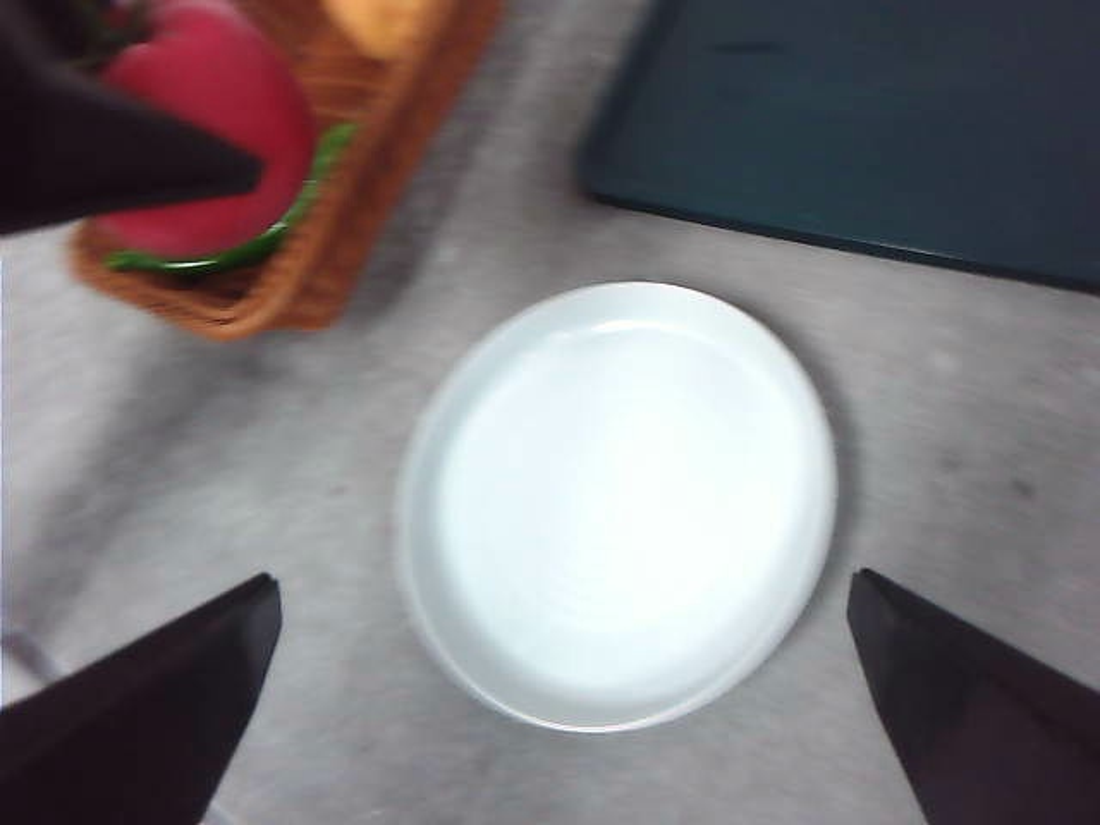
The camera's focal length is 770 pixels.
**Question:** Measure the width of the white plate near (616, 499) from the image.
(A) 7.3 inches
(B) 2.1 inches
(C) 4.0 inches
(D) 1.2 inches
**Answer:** (A) 7.3 inches

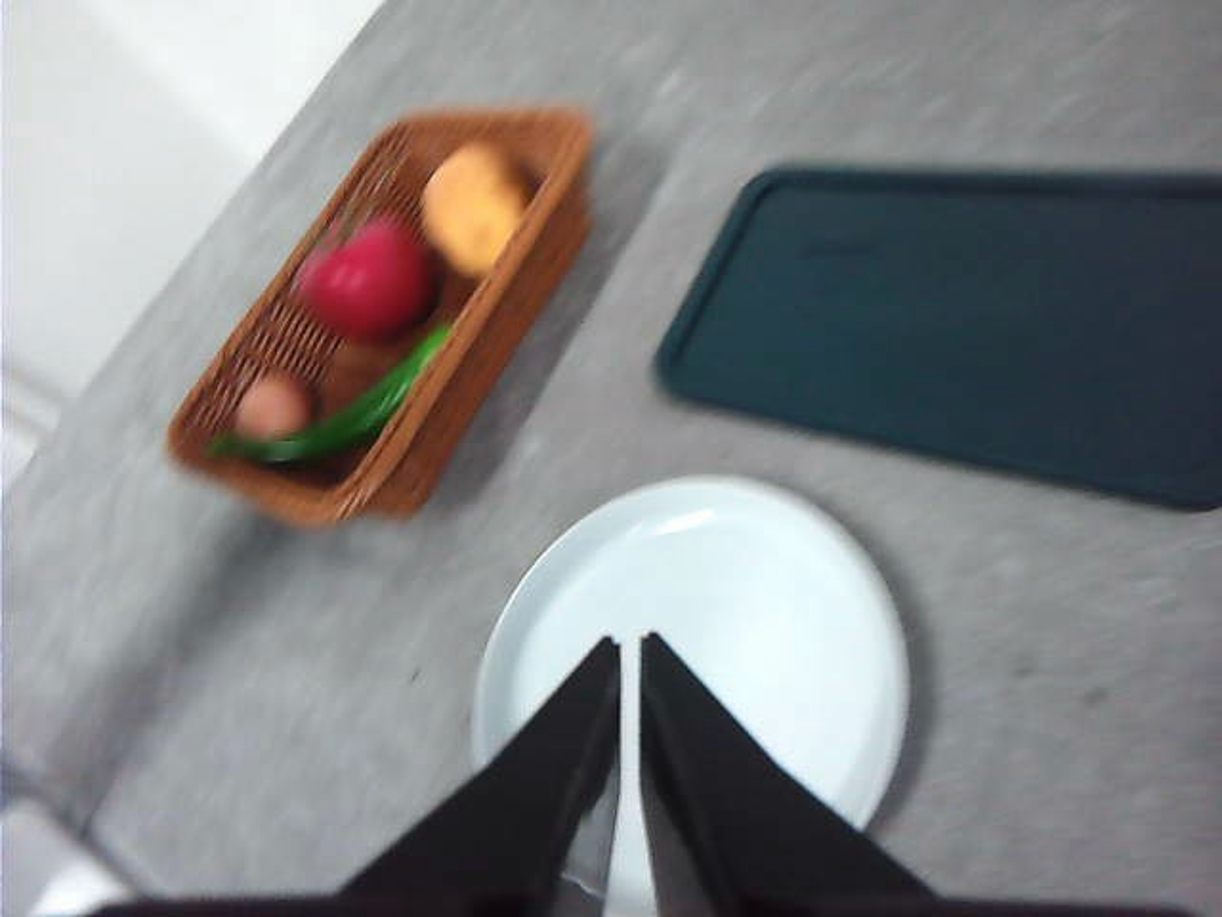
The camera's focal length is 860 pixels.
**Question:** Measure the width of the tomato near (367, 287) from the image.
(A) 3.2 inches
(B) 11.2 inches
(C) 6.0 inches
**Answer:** (A) 3.2 inches

